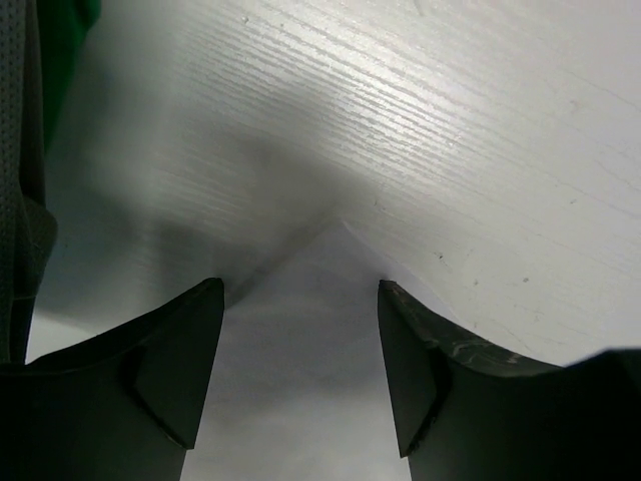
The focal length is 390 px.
[INFO] greater camera distance (point (374, 54), point (463, 333)): Point (374, 54)
[INFO] point (85, 207) vs point (405, 301) closest: Point (405, 301)
[INFO] point (335, 162) range from camera: 13.8 centimeters
[INFO] point (301, 302) distance from viewpoint: 15.4 centimeters
